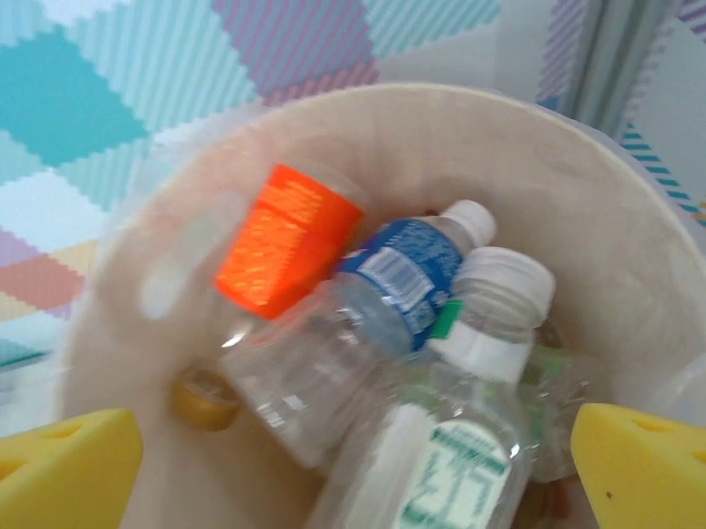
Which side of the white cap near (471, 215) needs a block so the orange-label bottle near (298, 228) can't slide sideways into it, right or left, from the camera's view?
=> left
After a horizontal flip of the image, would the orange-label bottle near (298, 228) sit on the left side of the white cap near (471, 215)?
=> no
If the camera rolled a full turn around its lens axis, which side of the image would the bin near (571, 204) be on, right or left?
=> right
